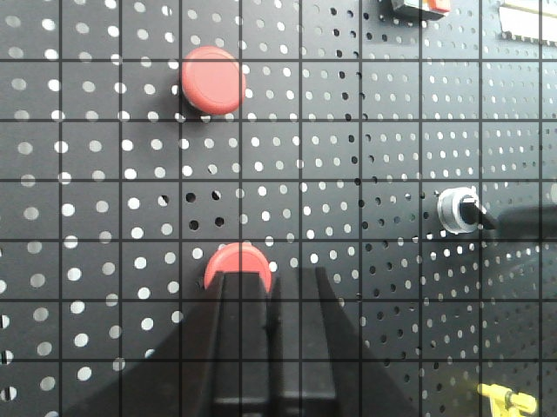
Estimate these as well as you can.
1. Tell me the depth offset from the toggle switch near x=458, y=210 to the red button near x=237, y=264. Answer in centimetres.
Just about -10.2 cm.
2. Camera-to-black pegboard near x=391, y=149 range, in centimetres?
Around 32.6 cm.
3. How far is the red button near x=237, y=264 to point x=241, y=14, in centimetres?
roughly 15.7 cm
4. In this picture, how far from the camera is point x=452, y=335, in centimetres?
Close to 33.8 cm.
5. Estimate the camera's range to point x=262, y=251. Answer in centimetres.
Around 26.0 cm.
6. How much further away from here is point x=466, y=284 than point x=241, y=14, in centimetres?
My estimate is 7.9 cm.
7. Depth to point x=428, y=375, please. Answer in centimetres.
32.0 cm from the camera.
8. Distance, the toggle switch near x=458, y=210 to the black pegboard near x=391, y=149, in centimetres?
Just about 7.1 cm.
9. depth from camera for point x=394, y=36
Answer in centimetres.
Roughly 34.3 cm from the viewpoint.
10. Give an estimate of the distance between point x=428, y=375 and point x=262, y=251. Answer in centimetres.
The distance is about 16.7 cm.
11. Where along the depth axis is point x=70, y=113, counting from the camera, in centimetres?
It's 21.7 cm away.
